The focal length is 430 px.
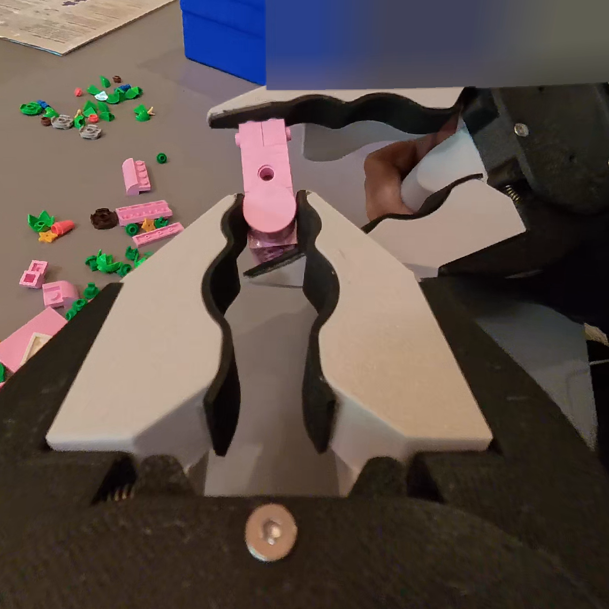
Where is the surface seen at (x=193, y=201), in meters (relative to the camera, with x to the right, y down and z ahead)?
(-0.080, -0.076, 0.293)

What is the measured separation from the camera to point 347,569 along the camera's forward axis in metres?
0.053

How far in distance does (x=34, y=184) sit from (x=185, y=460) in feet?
0.903

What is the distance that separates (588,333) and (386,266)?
258mm

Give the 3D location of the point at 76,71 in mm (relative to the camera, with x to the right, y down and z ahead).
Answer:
(-224, -229, 375)

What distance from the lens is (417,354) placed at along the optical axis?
0.081 m

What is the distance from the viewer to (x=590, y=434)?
0.801ft

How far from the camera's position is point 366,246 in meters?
0.106

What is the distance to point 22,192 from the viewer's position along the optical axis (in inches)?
10.28

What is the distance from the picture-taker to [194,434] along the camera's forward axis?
0.234 ft

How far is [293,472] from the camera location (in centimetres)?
19.8

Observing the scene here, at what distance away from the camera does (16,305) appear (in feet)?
0.700

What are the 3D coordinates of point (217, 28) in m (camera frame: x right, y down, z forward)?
(-0.092, -0.288, 0.400)

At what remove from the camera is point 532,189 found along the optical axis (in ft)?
0.547
